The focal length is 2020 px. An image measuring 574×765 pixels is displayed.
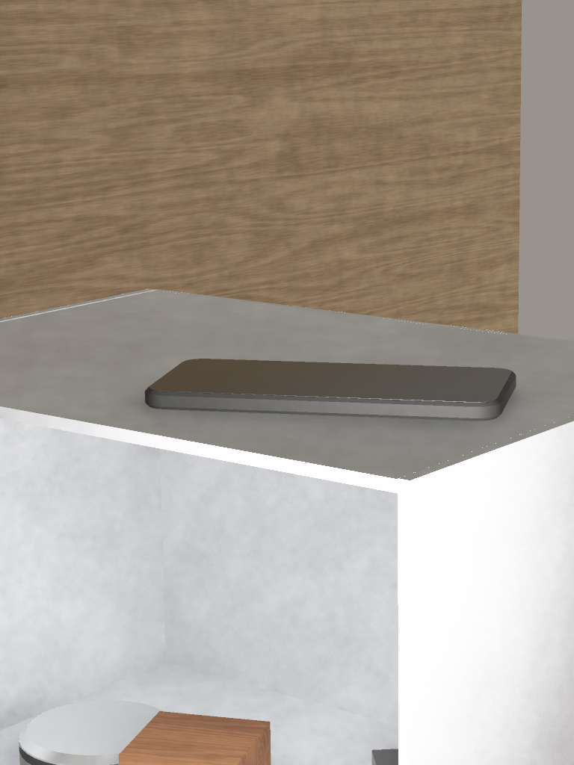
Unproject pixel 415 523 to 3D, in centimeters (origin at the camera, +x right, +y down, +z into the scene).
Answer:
(4.9, 5.4, 77.3)

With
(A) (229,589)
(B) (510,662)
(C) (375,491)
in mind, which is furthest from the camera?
(A) (229,589)

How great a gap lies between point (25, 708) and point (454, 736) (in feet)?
1.360

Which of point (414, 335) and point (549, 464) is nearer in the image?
point (549, 464)

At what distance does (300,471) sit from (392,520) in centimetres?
33.2

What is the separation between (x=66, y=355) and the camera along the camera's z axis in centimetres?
101.5

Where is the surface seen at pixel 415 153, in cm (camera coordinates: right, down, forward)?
(37.9, -67.3, 593.0)

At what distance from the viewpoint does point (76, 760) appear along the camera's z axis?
3.353ft

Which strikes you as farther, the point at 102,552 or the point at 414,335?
the point at 102,552

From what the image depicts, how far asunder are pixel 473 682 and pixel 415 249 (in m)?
5.201

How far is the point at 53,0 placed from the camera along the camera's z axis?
4.864m

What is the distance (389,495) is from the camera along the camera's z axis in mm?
1124

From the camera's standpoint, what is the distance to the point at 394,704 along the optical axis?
3.765 ft

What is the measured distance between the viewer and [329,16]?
558.2cm

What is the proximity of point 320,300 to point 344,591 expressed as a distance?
456.8 cm

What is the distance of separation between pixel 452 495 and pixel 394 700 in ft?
1.250

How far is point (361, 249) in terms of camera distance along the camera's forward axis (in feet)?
19.062

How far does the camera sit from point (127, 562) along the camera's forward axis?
121.8 cm

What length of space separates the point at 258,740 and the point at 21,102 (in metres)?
3.993

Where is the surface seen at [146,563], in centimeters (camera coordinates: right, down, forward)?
(-8.6, 11.1, 123.2)

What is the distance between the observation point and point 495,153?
244.41 inches

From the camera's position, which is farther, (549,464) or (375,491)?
(375,491)

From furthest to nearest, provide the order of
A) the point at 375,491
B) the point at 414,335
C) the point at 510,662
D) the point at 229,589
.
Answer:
the point at 229,589 → the point at 375,491 → the point at 414,335 → the point at 510,662
